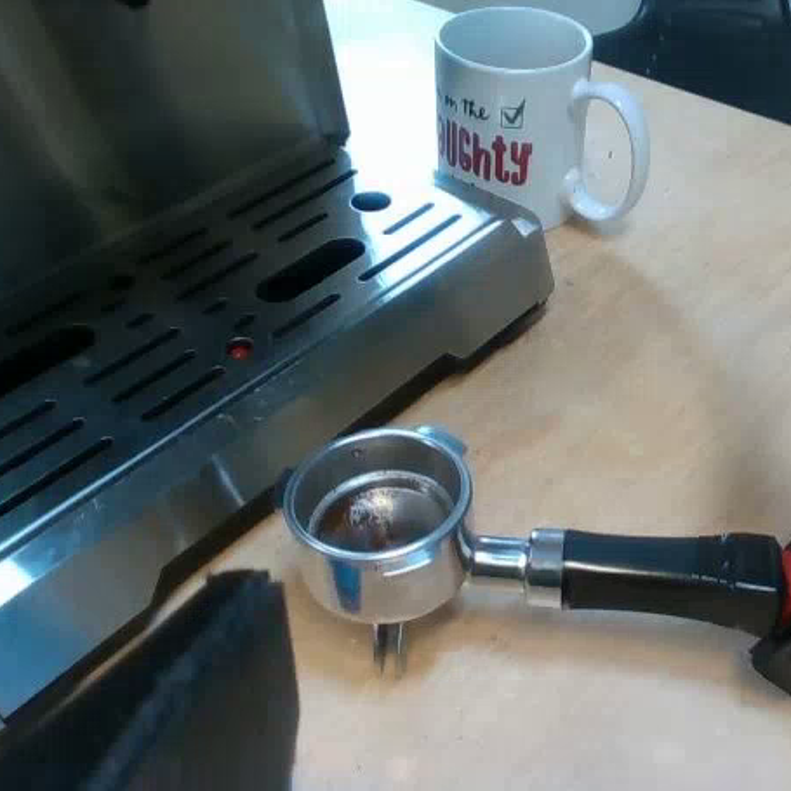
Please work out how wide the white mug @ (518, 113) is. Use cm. About 10.7 cm.
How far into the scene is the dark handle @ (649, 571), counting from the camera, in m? I'd say 0.341 m.
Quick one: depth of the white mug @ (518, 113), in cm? About 52.5 cm.
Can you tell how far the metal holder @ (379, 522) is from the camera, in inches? It's 13.8 in away.
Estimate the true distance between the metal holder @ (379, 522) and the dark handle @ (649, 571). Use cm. About 9.0 cm, straight-line.
